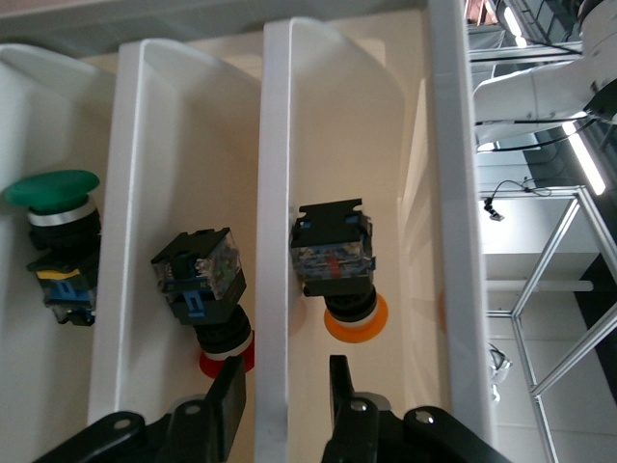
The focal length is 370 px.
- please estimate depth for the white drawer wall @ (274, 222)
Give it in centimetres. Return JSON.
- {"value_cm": 13.8}
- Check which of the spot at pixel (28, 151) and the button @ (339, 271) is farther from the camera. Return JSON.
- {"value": "spot at pixel (28, 151)"}
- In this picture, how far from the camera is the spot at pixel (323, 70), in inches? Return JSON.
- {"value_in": 6.8}
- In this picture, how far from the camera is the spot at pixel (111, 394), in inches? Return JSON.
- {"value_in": 5.7}
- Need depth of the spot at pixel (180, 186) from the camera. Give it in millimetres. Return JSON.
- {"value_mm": 193}
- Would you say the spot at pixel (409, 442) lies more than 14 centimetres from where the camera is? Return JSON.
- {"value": false}
